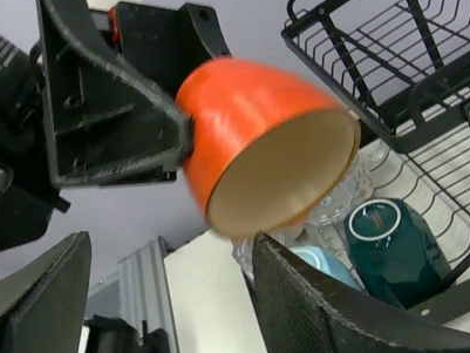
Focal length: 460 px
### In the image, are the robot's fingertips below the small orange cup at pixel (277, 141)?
Yes.

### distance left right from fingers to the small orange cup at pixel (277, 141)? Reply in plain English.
The TCP must translate sideways to align with the small orange cup at pixel (277, 141), by 3.7 centimeters right.

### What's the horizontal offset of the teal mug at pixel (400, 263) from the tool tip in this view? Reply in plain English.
The side-to-side move that centers the gripper on the teal mug at pixel (400, 263) is 20.1 centimeters right.

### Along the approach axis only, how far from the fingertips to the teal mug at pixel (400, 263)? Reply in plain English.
In the pointing direction, the distance still to close between the jaws and the teal mug at pixel (400, 263) is 11.8 centimeters.

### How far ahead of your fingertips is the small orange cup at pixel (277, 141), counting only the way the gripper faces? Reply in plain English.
Along the gripper's pointing direction, the small orange cup at pixel (277, 141) lies ahead of the fingertips by 2.8 centimeters.

